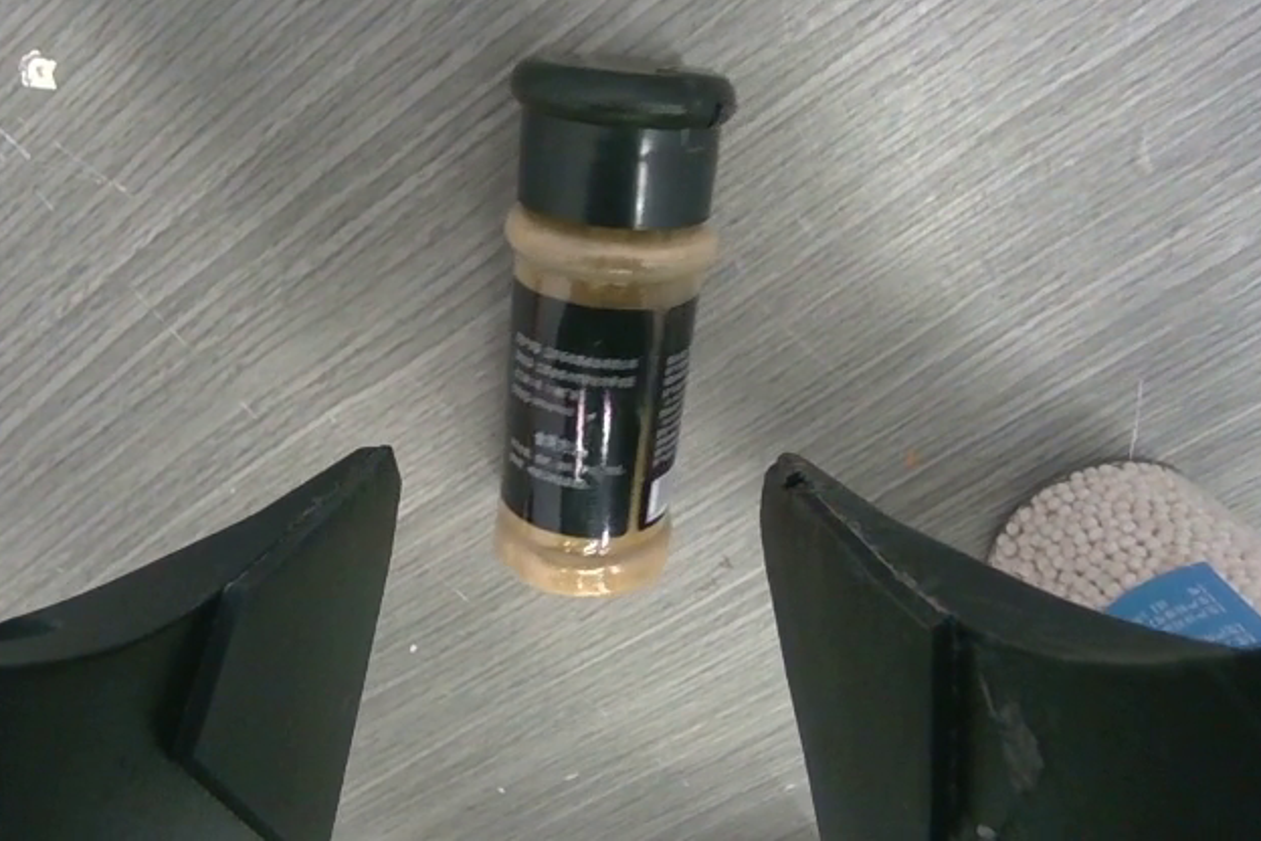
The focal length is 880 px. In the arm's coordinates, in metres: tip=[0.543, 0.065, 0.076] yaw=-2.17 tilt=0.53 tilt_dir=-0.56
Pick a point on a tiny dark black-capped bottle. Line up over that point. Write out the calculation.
Tiny dark black-capped bottle: at (609, 235)
Going straight down, the gripper lands at: (575, 426)
Gap right in the image ≈ 0.005 m
Gap up in the image ≈ 0.036 m
Image right, in the arm's axes = (cos(yaw), sin(yaw)) = (cos(-2.17), sin(-2.17)) = (-0.564, -0.826)
Image up, in the arm's axes = (-sin(yaw), cos(yaw)) = (0.826, -0.564)
Move = gap right · image right + gap up · image up = 0.005 · (-0.564, -0.826) + 0.036 · (0.826, -0.564) = (0.027, -0.024) m
New position = tip + move = (0.543, 0.065) + (0.027, -0.024) = (0.570, 0.041) m
Length of the move = √(0.027² + (-0.024)²) = 0.036 m
Lined up already (within 0.02 m)? 0.036 ≥ 0.02, so no
